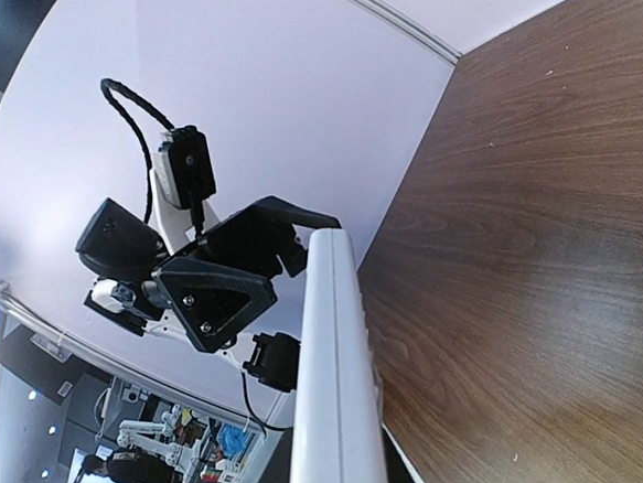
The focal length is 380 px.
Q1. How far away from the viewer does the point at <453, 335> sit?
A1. 39.9 centimetres

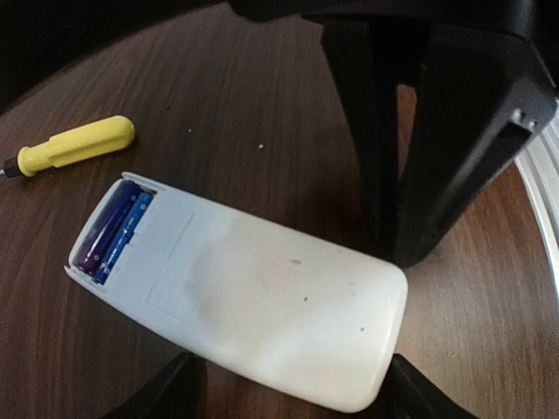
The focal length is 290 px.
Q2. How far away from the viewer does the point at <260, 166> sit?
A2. 13.8 centimetres

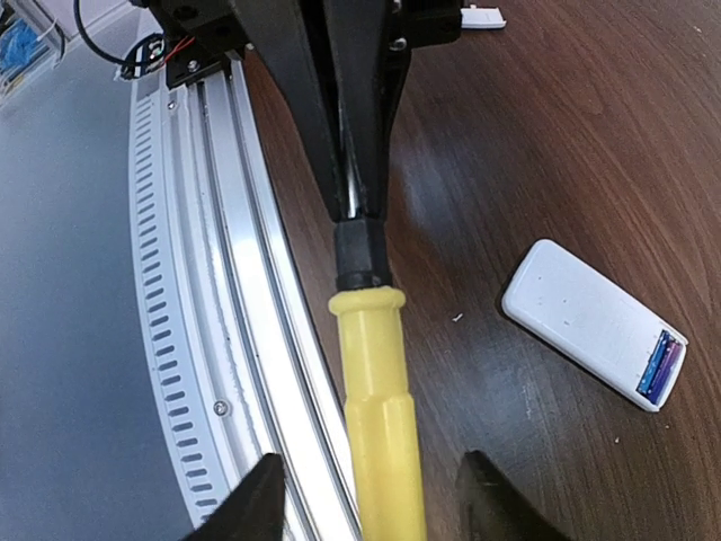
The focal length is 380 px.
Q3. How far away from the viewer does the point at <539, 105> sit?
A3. 26.5 centimetres

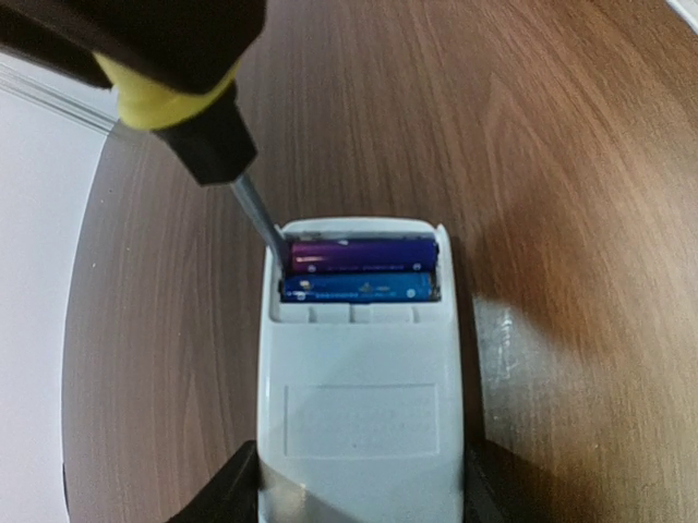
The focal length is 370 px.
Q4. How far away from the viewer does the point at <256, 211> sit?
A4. 8.0 centimetres

